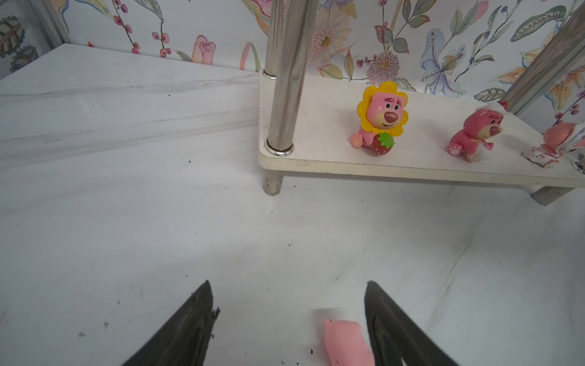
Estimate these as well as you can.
1. How far off is the spot at pixel 267,128 from the spot at pixel 416,322, in centimeters? Use a full sentence.
The actual distance between the spot at pixel 416,322 and the spot at pixel 267,128 is close to 22.8 centimetres.
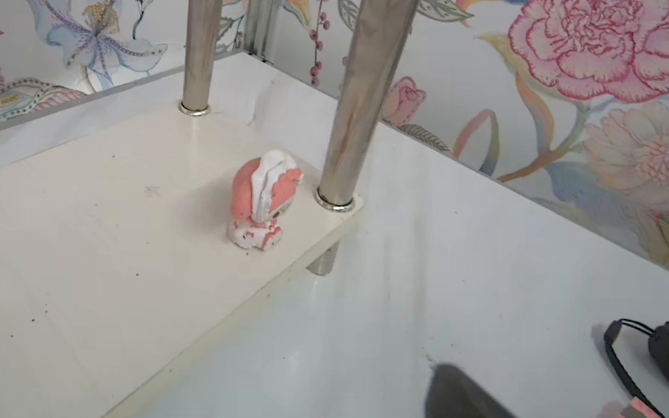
2. How far off is the spot at pixel 337,246 from the spot at pixel 42,103, in centimeters? Use a full sentence.
The actual distance between the spot at pixel 42,103 and the spot at pixel 337,246 is close to 39.3 centimetres.
